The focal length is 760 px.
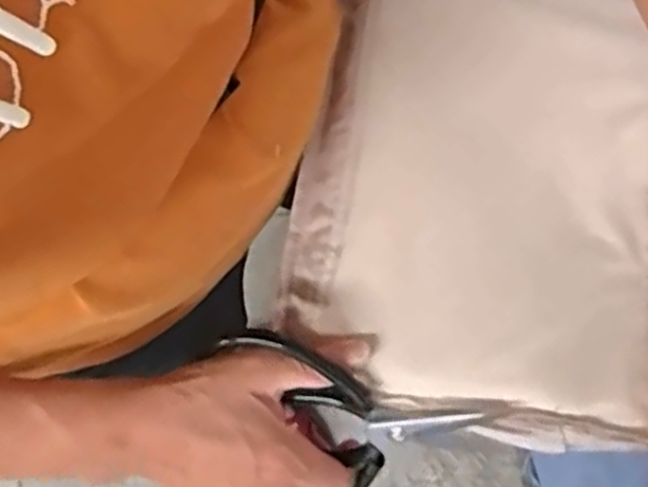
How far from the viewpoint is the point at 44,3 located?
0.765 ft

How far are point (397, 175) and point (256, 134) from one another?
0.105 metres

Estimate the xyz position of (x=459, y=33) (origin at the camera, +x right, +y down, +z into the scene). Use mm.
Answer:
(89, -136, 471)

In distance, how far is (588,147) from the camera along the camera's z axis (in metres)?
0.431

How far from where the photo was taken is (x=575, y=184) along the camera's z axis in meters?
0.432

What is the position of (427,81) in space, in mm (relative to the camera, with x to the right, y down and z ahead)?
(67, -104, 470)

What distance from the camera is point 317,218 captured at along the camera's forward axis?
1.588 ft

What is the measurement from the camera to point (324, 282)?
0.469m

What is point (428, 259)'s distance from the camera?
17.62 inches

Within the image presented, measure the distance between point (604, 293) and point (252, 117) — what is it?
0.711ft

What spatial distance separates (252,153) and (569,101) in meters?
0.192

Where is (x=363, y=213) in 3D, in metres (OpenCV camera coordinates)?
(0.027, -0.020, 0.470)

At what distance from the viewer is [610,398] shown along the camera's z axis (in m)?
0.401

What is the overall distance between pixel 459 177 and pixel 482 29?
0.327 ft

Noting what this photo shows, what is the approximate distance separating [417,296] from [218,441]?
0.131 meters

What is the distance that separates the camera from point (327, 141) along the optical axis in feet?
1.595

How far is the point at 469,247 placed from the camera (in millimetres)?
441

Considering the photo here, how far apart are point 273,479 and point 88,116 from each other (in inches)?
9.55
